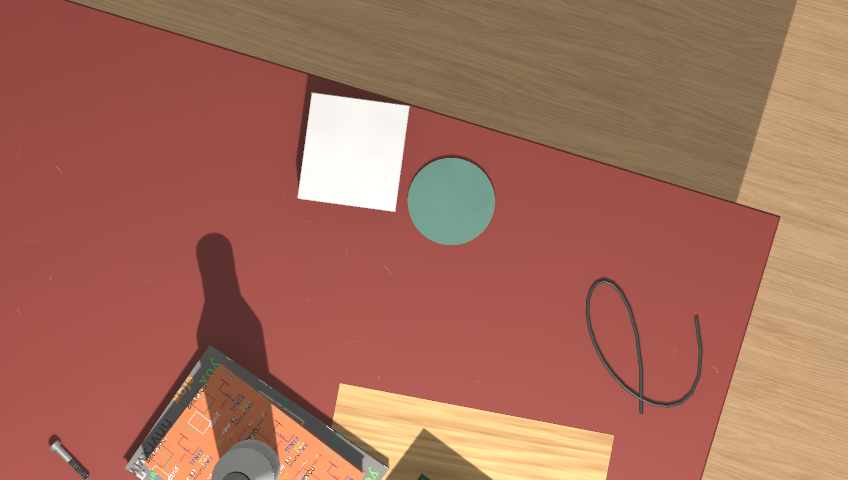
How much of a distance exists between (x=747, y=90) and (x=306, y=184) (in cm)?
112.8

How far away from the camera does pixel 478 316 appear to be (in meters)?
2.56

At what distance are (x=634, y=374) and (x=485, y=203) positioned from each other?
238mm

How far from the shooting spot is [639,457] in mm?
2558

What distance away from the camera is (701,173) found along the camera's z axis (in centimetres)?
346.7

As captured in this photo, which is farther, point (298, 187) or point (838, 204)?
point (838, 204)

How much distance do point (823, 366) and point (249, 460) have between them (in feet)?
4.37

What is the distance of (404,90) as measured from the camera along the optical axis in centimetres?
346.7

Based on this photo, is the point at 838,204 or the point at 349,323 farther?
the point at 838,204

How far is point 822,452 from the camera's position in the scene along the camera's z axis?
3463 millimetres

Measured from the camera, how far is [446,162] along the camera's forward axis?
255.6 cm

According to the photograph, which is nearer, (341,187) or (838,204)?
(341,187)

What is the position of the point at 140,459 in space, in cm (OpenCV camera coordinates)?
(-29.5, 22.8, 253.9)

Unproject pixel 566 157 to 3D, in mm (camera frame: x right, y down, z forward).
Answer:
(149, -87, 2561)

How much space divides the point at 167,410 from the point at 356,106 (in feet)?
1.22

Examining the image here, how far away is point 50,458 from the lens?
255.5 centimetres

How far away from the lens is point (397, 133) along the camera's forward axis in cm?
251.5
